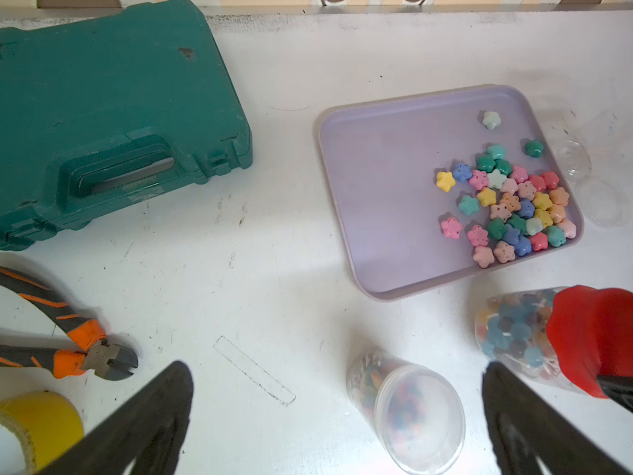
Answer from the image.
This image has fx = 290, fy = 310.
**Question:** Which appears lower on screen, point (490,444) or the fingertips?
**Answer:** Point (490,444) is lower in the photo.

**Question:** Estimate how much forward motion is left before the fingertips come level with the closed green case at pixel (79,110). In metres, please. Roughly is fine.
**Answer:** The gripper's remaining advance to be level with the closed green case at pixel (79,110) is 0.22 m.

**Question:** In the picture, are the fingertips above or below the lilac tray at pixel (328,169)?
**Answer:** The fingertips appear below the lilac tray at pixel (328,169) in the picture.

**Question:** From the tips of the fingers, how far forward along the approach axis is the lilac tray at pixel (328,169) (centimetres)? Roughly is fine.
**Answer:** Projected onto the approach axis, the distance from the fingertips to the lilac tray at pixel (328,169) comes to 27 cm.

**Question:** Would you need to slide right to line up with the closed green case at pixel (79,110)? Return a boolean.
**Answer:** false

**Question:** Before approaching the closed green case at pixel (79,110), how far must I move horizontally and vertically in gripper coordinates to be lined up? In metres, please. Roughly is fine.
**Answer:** The sideways and vertical offset from the gripper's axis to the closed green case at pixel (79,110) is 0.24 m left and 0.05 m up.

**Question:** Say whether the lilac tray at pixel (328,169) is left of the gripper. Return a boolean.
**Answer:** true

